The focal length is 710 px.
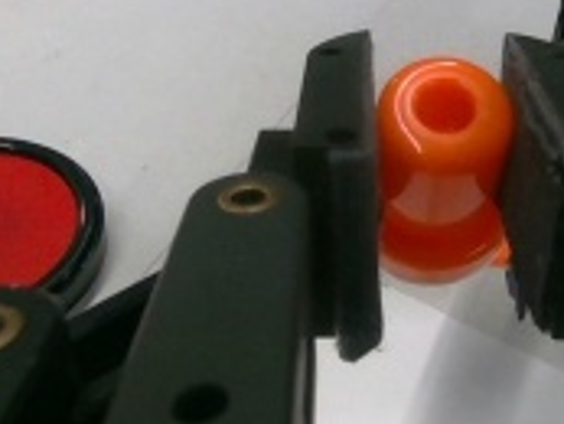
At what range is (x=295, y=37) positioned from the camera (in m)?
0.296

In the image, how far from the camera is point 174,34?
0.953 feet

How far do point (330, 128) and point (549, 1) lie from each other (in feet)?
0.978

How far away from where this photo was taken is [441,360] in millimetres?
208

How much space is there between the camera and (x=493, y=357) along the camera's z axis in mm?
210

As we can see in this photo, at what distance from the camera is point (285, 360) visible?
0.055 metres

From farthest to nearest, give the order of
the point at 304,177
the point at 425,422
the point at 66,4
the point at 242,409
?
the point at 66,4
the point at 425,422
the point at 304,177
the point at 242,409

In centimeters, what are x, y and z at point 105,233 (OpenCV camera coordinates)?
(-5.0, 0.6, 21.8)

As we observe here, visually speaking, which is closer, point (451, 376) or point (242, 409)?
point (242, 409)

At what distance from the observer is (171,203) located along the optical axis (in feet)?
0.776

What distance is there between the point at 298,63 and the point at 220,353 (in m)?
0.241

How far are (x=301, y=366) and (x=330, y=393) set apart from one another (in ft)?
0.484

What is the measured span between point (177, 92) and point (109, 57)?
3.2cm

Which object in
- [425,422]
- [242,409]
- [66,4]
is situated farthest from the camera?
[66,4]

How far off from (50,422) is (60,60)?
234mm

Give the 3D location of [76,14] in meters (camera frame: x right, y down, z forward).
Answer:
(-0.081, -0.079, 0.292)

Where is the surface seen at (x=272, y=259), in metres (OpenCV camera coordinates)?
(-0.001, 0.004, 0.066)

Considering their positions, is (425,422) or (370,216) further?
(425,422)

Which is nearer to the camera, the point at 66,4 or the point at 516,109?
the point at 516,109

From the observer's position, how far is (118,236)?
0.227 m

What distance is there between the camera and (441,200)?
0.096m

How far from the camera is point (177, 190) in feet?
0.790

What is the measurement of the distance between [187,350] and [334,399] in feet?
0.488
